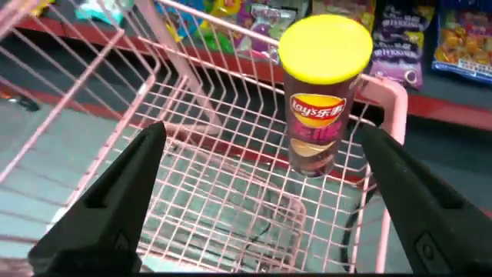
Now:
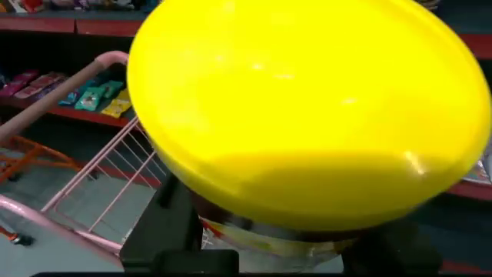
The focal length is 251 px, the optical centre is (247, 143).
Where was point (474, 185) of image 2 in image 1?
out of view
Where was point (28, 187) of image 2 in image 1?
out of view
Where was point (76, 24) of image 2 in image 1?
out of view
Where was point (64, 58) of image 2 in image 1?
out of view
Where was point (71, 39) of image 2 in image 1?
out of view
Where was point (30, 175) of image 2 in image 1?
out of view
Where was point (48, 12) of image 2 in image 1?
out of view
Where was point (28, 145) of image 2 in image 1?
out of view
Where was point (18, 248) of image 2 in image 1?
out of view
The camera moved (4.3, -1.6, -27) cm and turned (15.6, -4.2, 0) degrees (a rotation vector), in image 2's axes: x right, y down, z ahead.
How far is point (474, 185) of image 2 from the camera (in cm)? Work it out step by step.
In image 1: out of view, so can't triangulate
Depth by eye ~ 70.0 cm
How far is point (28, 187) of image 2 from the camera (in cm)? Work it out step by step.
In image 1: out of view, so can't triangulate
Depth by eye ~ 149.9 cm
